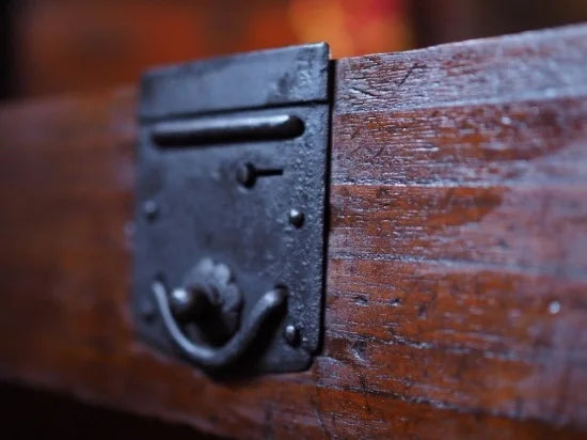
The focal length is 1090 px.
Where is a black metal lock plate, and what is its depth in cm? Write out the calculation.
Location: (233, 207)
Opposite edges: (226, 367), (246, 53)
Size in pixels = sqrt((246 - 226)^2 + (367 - 53)^2) = 315 px
True size: about 10.4 cm
Depth = focal length * true size / size in pixels = 1090 * 10.4 / 315 = 36.0 cm
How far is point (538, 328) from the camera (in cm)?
29.2
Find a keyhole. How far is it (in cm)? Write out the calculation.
Location: (254, 173)
Opposite edges: (237, 176), (282, 171)
Size in pixels = sqrt((282 - 237)^2 + (176 - 171)^2) = 45 px
True size: about 1.5 cm
Depth = focal length * true size / size in pixels = 1090 * 1.5 / 45 = 36.3 cm
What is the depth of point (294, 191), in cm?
34.5
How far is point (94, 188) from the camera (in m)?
0.433
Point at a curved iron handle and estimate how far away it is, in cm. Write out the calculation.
Location: (231, 345)
Opposite edges: (169, 333), (284, 301)
Size in pixels = sqrt((284 - 169)^2 + (333 - 301)^2) = 119 px
True size: about 3.9 cm
Depth = focal length * true size / size in pixels = 1090 * 3.9 / 119 = 35.7 cm
